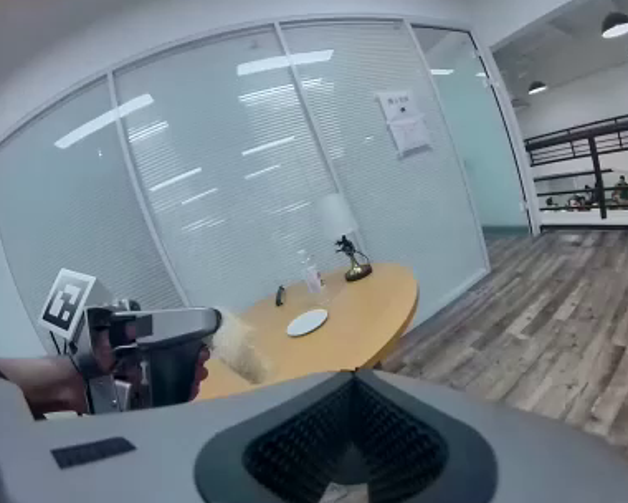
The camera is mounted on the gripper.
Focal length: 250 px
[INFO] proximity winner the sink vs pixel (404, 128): Not found
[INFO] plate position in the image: (308, 321)
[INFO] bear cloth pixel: Not in view
